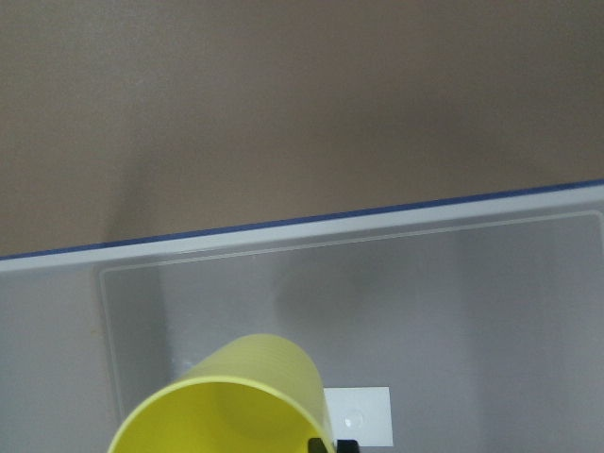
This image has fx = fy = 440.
The depth of the point at (32, 178) is 0.270 m.
Measured in 3D, the distance from the point at (590, 138) to the point at (112, 247) is 0.273 m.
Straight-line distance, the point at (32, 178) to the point at (20, 288): 0.069 m.
